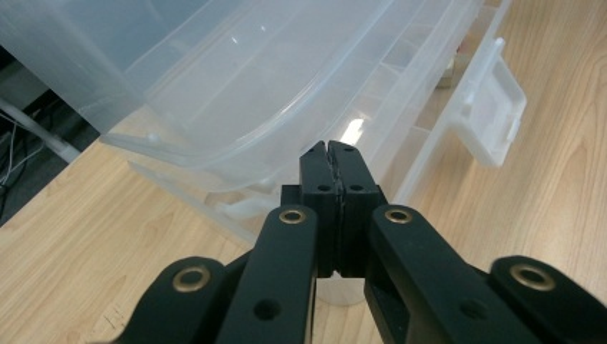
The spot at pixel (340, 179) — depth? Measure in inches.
4 in
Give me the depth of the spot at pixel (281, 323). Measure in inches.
2 in
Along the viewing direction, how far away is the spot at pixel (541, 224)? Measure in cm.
22 cm
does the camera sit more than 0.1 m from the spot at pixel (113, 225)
Yep
